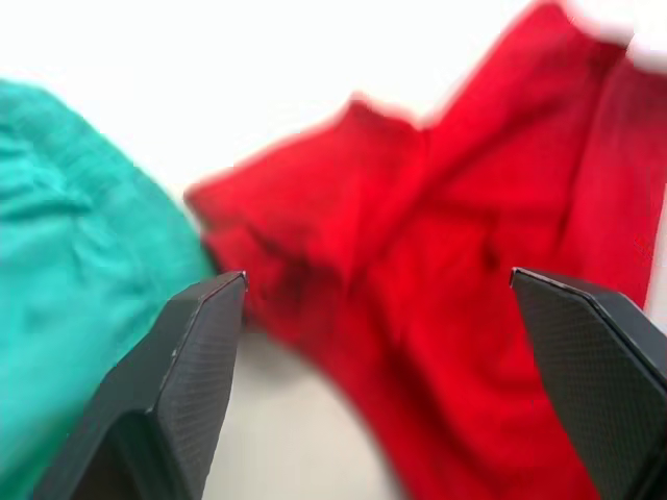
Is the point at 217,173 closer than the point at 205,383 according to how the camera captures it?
No

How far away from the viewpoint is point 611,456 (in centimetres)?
6.5

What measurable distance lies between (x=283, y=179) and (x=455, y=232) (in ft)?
0.298

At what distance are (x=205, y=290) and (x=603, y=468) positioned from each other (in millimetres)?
77

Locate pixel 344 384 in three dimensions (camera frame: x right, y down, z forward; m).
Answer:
(0.004, 0.055, 0.167)

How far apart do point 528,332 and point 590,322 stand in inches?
0.84

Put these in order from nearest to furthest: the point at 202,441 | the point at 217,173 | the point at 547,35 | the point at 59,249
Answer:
the point at 202,441 < the point at 59,249 < the point at 217,173 < the point at 547,35

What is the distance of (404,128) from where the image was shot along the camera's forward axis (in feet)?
0.768

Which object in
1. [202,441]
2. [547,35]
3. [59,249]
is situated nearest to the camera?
[202,441]

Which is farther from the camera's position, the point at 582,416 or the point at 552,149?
the point at 552,149

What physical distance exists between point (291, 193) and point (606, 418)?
0.153 meters

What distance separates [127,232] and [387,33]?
0.245m

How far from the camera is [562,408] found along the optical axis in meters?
0.078

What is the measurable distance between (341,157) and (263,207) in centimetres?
5.5

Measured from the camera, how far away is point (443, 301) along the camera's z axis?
18.4cm

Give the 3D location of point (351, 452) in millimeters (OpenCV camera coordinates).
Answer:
(7, 77, 154)

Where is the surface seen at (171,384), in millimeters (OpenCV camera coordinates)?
(-24, 20, 60)

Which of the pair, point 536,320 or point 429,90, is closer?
point 536,320

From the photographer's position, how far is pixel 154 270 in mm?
165

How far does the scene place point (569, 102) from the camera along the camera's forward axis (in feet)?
0.919

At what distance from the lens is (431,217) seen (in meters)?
0.212

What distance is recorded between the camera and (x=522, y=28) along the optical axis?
329mm

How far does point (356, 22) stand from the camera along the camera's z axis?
313 mm
